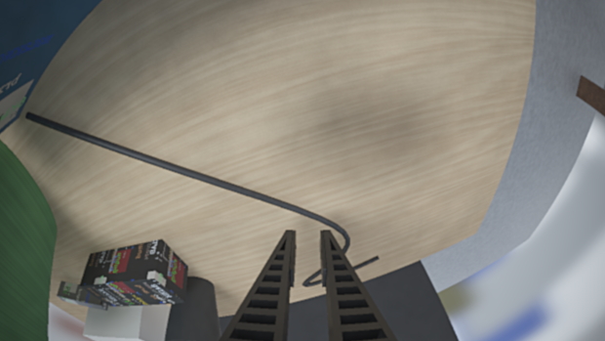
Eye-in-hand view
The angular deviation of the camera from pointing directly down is 39 degrees.
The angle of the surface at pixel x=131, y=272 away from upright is 0 degrees.
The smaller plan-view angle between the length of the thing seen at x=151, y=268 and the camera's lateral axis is 9 degrees.
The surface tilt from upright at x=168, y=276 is 0 degrees.
